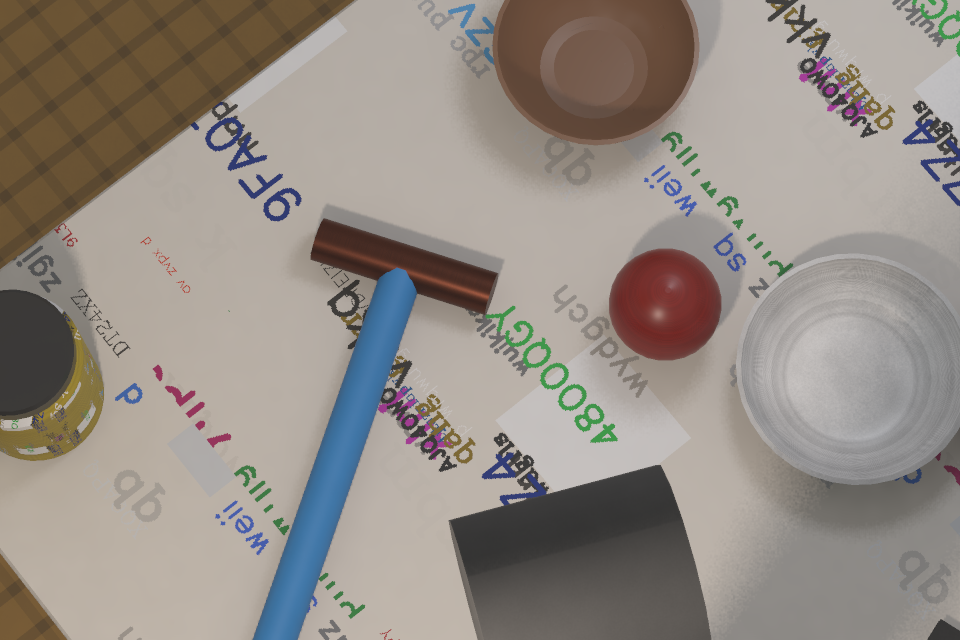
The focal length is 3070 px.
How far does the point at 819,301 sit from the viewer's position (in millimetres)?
1836

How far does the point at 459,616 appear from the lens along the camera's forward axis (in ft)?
5.907

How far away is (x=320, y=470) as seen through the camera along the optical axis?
1.798 m

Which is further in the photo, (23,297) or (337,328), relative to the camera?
(337,328)

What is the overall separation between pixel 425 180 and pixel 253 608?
0.921 ft

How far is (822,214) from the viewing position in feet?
6.101

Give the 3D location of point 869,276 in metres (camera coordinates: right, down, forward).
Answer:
(0.233, -0.026, 1.831)

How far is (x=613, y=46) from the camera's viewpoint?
1883 millimetres

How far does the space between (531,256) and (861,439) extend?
0.226 metres

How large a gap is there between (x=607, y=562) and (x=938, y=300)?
2.283ft

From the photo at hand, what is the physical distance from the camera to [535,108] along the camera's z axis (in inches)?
73.13

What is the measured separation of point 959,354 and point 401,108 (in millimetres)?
370

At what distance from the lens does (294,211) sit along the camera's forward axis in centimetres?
186.2

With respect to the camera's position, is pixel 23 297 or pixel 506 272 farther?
pixel 506 272

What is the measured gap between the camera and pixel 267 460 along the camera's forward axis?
1.824 m

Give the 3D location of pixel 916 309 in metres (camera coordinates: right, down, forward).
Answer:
(0.260, -0.006, 1.830)

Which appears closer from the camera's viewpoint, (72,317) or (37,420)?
(37,420)
